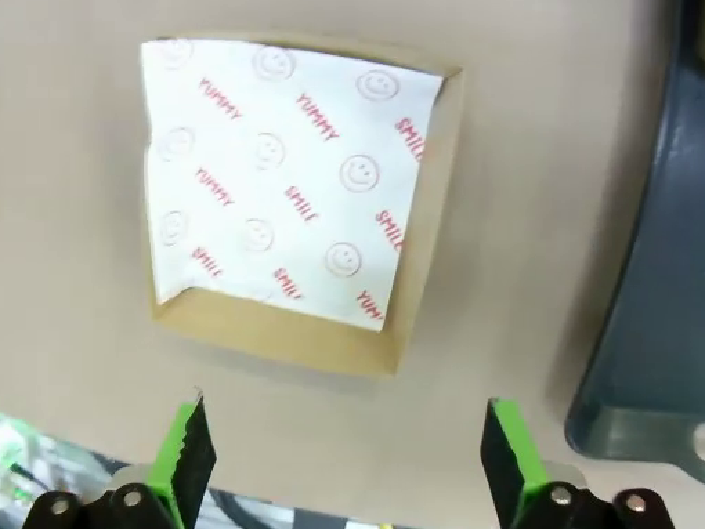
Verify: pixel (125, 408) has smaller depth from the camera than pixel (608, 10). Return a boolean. False
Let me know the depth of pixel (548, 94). Its depth is about 0.205 m.
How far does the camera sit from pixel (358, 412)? The camera is 0.280 m from pixel (358, 412).
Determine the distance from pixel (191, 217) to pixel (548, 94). It comes to 0.178 m.
